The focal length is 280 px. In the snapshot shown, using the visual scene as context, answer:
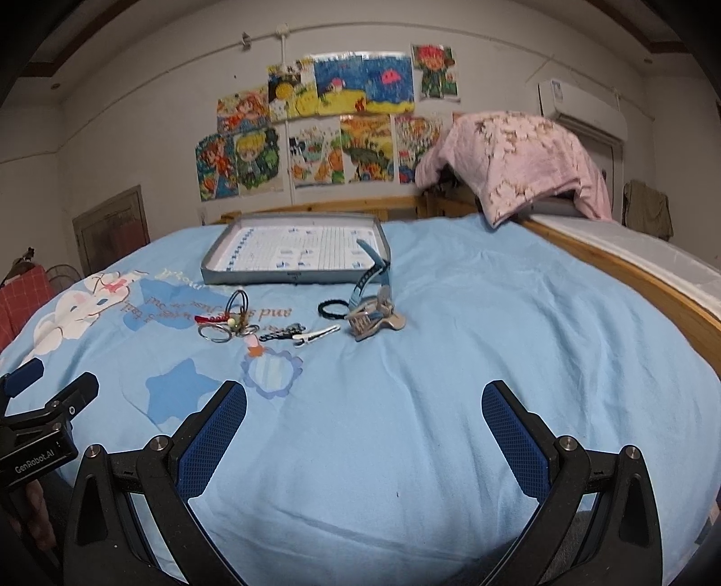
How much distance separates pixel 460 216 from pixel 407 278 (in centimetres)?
78.5

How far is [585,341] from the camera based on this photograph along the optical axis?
20.4 cm

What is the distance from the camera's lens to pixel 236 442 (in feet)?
0.608

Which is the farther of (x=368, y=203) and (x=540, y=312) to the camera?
(x=368, y=203)

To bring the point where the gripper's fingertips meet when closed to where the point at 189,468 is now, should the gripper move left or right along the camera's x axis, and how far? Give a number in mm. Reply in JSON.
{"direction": "left", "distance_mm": 51}

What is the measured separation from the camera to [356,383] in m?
0.232

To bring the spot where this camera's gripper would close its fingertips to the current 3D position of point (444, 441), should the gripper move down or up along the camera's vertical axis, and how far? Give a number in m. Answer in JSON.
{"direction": "down", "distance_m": 0.061}

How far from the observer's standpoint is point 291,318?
0.369 meters

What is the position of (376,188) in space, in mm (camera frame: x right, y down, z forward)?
(72, -602, 1356)

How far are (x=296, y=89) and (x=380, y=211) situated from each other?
2.676 ft

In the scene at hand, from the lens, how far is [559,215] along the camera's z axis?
65.4cm

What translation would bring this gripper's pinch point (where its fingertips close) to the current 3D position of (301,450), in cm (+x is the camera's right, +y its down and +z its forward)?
(-4.6, 7.1, 5.0)

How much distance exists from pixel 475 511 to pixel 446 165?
1.048m

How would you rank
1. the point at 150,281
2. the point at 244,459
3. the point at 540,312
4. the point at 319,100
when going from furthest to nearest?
the point at 319,100, the point at 150,281, the point at 540,312, the point at 244,459

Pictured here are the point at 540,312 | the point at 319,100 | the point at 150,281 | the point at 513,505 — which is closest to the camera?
the point at 513,505

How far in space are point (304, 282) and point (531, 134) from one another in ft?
2.436

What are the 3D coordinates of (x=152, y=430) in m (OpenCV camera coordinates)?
(-0.193, 0.116, 0.181)

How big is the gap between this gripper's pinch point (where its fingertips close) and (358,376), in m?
0.114

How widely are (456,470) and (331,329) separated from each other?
0.216 metres

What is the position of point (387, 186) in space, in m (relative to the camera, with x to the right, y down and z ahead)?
(0.128, -0.616, 1.354)

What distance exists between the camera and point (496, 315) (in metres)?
0.275

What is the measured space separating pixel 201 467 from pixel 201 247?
614 millimetres

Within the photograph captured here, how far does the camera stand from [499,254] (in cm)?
45.9

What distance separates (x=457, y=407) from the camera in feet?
0.639

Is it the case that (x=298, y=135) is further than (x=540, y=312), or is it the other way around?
(x=298, y=135)

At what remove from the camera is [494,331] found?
250mm
